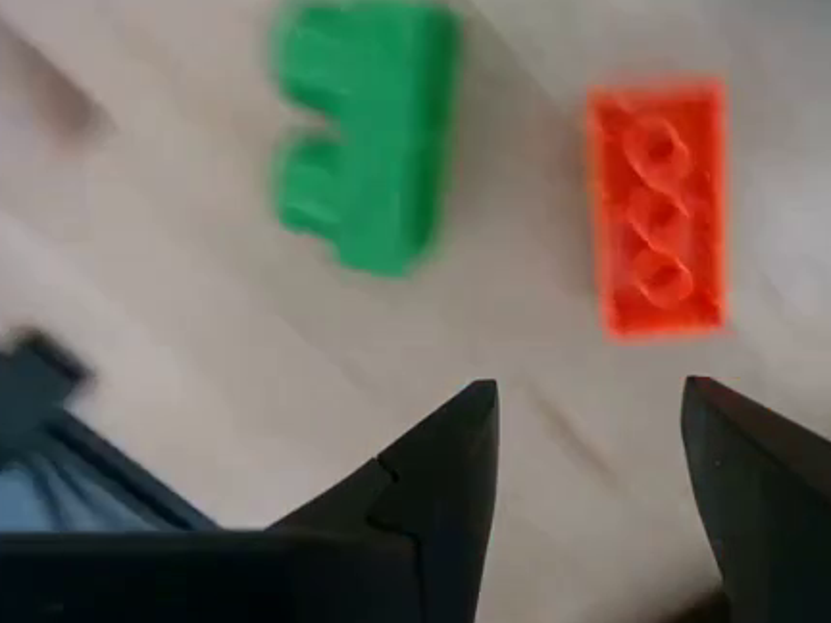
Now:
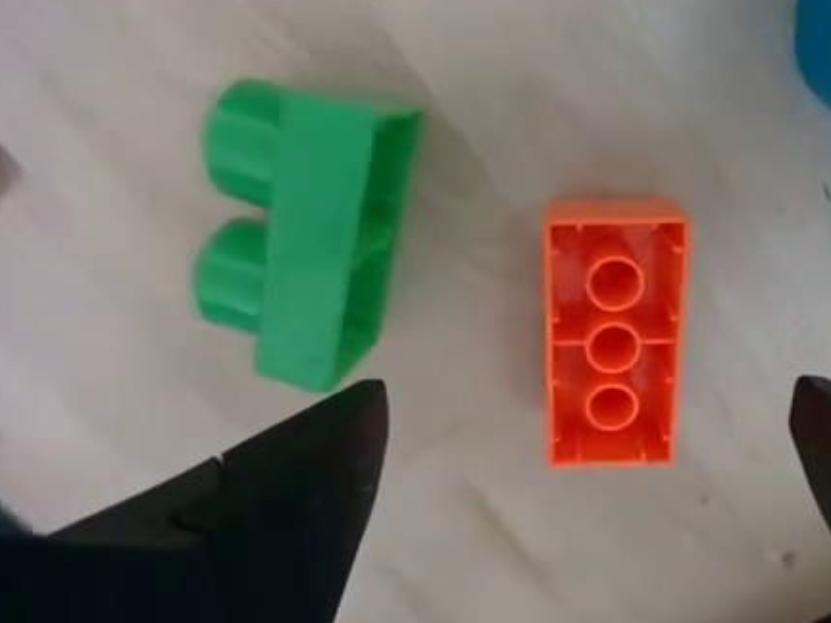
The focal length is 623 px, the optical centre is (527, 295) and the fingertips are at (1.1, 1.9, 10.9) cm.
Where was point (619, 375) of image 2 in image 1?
[668, 247]
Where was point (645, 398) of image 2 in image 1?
[695, 268]
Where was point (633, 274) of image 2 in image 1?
[676, 145]
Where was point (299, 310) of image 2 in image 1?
[370, 201]
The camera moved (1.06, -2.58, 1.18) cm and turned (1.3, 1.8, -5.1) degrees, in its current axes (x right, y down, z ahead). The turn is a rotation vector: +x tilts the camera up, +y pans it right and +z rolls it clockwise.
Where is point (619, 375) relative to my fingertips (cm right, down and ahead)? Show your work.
Match in image 1: (668, 247)
Lens distortion: small
Corrected for the turn = (668, 247) rotated by (-1.3, -1.8, 5.1) degrees = (650, 273)
Parallax in y = 273 − 375 = -102 px
Pixels from centre = 273 − 295 = -22 px
Depth = (focal length × move down − pixels from centre × move ahead) ÷ parallax = (623 × (-2.58) − (-22) × 1.18) ÷ (-102) = (-1607.34 − (-25.96)) ÷ (-102) = -1581.38 ÷ (-102) = 15.5 cm
Right of the camera = (x − centre x) × depth ÷ focal length = (619 − 527) × 15.5 ÷ 623 = 2.3 cm
Down from the camera = (y − centre y) × depth ÷ focal length = (375 − 295) × 15.5 ÷ 623 = 2.0 cm
From the fingertips = (right, down, depth) − fingertips = (2.3, 2.0, 15.5) − (1.1, 1.9, 10.9) = (1.2, 0.1, 4.6) cm
Would the fingertips close on that exact spot? no
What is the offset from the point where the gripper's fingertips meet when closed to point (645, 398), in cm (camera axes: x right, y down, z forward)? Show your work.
Match in image 1: (695, 268)
Lens distortion: small
Corrected for the turn = (695, 268) rotated by (-1.3, -1.8, 5.1) degrees = (675, 296)
Parallax in y = 296 − 398 = -102 px
Pixels from centre = 296 − 295 = 1 px
Depth = (focal length × move down − pixels from centre × move ahead) ÷ parallax = (623 × (-2.58) − 1 × 1.18) ÷ (-102) = (-1607.34 − 1.18) ÷ (-102) = -1608.52 ÷ (-102) = 15.8 cm
Right of the camera = (x − centre x) × depth ÷ focal length = (645 − 527) × 15.8 ÷ 623 = 3.0 cm
Down from the camera = (y − centre y) × depth ÷ focal length = (398 − 295) × 15.8 ÷ 623 = 2.6 cm
From the fingertips = (right, down, depth) − fingertips = (3.0, 2.6, 15.8) − (1.1, 1.9, 10.9) = (1.9, 0.7, 4.9) cm
Would the fingertips close on that exact spot? no
